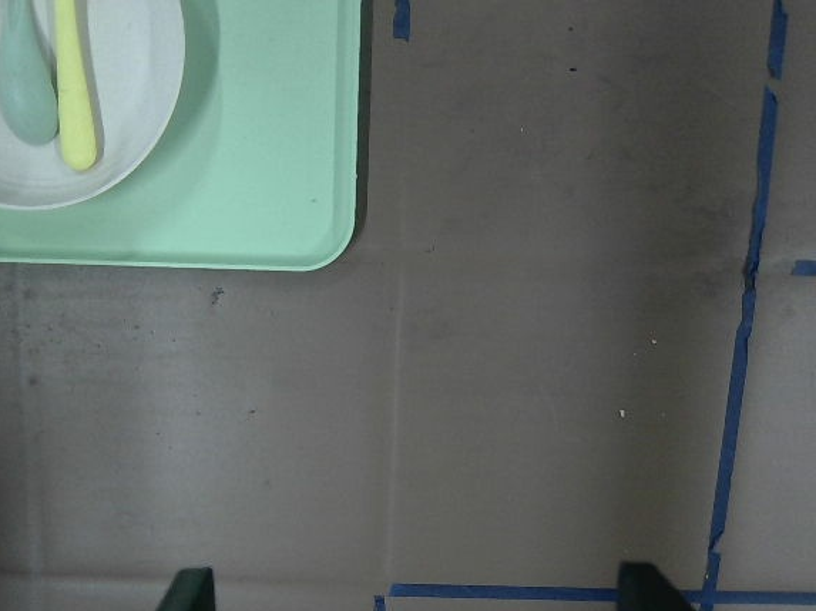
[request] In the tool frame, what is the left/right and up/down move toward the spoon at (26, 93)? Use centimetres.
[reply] 22.3 cm to the left / 18.4 cm up
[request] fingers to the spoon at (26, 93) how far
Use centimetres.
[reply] around 39.8 cm
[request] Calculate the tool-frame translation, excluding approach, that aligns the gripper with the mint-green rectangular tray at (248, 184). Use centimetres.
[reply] 8.6 cm to the left / 12.9 cm up
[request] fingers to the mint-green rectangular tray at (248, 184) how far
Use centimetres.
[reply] around 32.1 cm
